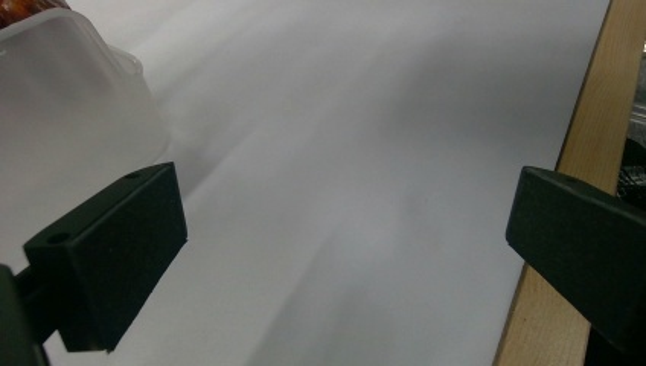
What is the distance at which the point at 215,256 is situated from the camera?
0.159 metres

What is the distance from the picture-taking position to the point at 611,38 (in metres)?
0.253

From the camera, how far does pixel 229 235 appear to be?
0.544 feet

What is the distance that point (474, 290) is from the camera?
0.140 m

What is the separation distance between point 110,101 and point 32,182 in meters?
0.048

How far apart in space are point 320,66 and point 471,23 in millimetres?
131

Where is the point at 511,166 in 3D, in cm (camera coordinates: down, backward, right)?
(-0.9, -17.8, 10.2)

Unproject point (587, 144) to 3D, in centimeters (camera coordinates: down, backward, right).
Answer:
(-2.3, -19.5, 15.7)

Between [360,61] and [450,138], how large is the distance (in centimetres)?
9.5

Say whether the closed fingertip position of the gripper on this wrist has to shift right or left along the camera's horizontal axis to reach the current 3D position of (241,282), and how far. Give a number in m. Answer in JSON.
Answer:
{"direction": "left", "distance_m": 0.047}

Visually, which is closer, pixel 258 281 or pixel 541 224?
pixel 541 224

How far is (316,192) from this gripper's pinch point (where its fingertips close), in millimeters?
67

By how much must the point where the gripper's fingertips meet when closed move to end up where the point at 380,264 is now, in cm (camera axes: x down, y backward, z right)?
(3.5, -3.9, 1.6)

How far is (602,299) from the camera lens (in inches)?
2.59

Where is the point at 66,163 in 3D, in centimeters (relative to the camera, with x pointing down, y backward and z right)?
(-0.9, -15.2, -11.9)

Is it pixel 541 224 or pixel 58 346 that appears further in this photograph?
pixel 58 346

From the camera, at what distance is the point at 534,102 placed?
0.206 meters

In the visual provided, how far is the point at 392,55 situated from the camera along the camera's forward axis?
249 millimetres

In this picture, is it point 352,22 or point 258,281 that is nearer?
point 258,281

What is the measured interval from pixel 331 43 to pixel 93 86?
6.86 inches

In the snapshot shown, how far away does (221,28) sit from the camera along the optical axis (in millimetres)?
294

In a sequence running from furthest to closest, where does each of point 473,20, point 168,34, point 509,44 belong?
point 168,34 → point 473,20 → point 509,44

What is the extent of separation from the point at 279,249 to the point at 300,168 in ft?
0.165

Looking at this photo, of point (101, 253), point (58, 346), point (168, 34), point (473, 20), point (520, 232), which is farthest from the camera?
point (168, 34)

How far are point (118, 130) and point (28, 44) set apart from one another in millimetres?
53

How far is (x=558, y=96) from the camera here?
208 mm

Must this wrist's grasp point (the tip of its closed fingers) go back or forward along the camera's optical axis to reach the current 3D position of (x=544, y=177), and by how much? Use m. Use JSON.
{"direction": "back", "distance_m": 0.033}
